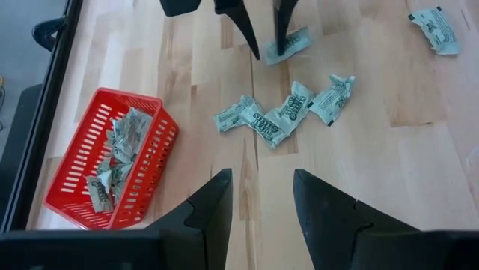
Q: Should the hand be moved left or right to match up with the red basket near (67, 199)?
(A) right (B) left
A: (B) left
Q: can u tell if the pale green sachet near (428, 18) is left or right of gripper
(A) left (B) right
A: (B) right
Q: in my own camera frame should I move up or down so I'm pointing straight at the red basket
(A) down (B) up
A: (A) down
Q: vertical offset of the pale green sachet near (428, 18) from the tool axis in the gripper frame?
(A) down: 8.4 cm (B) up: 8.4 cm
A: (B) up: 8.4 cm
Q: How far must the end effector move forward until its tips are level with the pale green sachet near (428, 18)?
(A) 16.4 cm (B) 32.2 cm (C) 8.4 cm
A: (A) 16.4 cm
Q: i need the depth for the red basket
(A) 20.3 cm (B) 28.8 cm
A: (B) 28.8 cm
